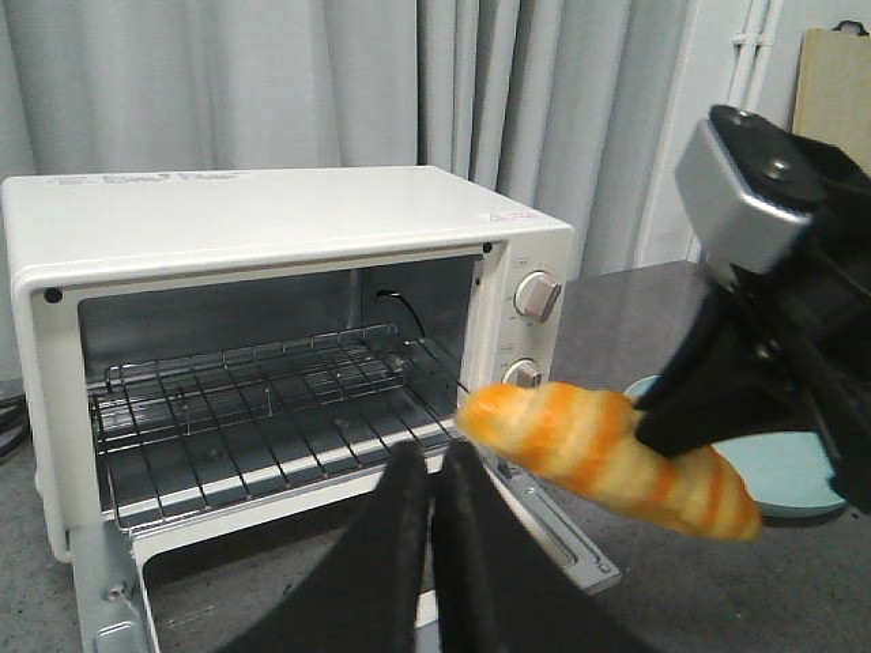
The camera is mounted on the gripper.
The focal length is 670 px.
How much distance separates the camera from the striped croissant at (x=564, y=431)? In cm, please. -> 30.7 cm.
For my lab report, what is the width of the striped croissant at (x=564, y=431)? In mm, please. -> 46 mm.
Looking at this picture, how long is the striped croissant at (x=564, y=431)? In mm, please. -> 139 mm.
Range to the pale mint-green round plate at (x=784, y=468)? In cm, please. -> 58.2 cm.
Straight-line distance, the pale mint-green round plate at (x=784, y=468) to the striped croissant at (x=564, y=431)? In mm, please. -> 375 mm.
